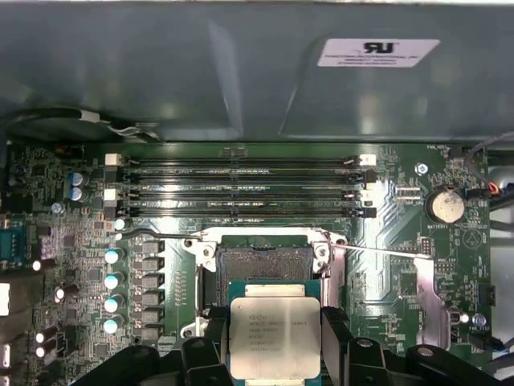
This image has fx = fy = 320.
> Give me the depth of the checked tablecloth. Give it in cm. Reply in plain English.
I can't see the checked tablecloth here.
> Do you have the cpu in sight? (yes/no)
Yes.
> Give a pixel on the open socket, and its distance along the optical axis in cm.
267,269, 19.3 cm
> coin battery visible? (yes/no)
Yes.
